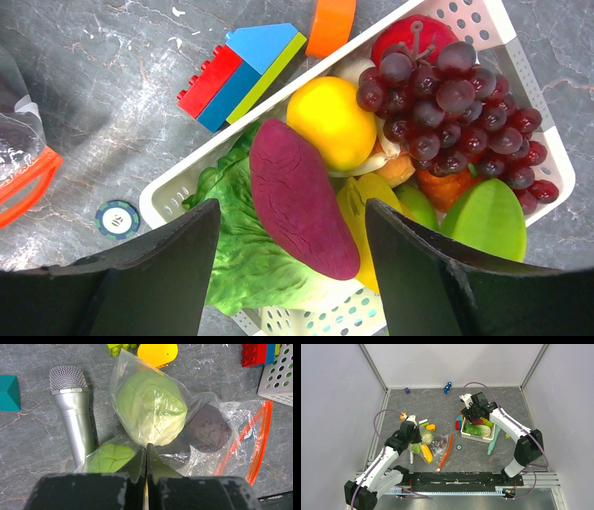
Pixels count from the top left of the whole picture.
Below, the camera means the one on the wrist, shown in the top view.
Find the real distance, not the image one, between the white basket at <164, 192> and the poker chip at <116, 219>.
10.5 centimeters
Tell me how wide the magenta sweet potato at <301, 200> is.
4.8 centimeters
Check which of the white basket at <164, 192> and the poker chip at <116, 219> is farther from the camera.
The poker chip
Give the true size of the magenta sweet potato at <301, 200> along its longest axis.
10.0 centimeters
